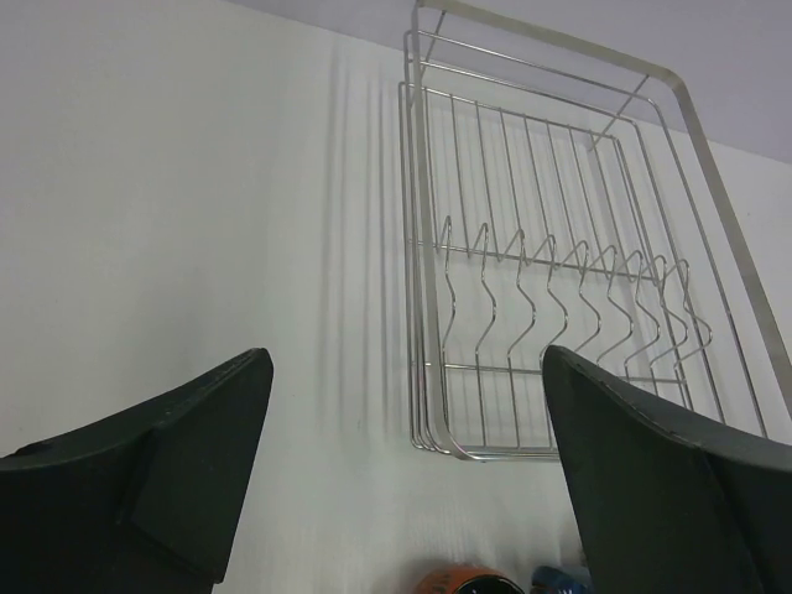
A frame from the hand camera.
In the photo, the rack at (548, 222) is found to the right of the gripper.
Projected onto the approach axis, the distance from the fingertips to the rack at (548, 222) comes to 0.312 m.
